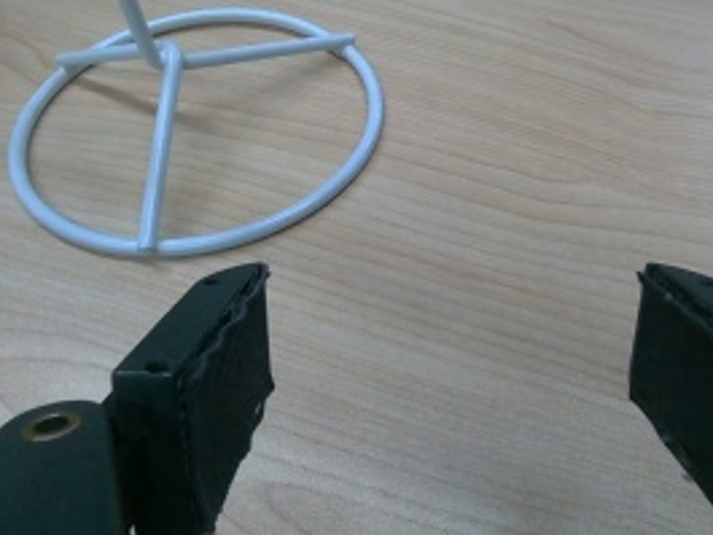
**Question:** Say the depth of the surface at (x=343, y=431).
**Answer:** 14.9 cm

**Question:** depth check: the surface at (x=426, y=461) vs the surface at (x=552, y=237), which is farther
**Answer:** the surface at (x=552, y=237)

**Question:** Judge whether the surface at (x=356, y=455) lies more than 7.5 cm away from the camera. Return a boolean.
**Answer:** true

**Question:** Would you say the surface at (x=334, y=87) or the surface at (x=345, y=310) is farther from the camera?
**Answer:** the surface at (x=334, y=87)

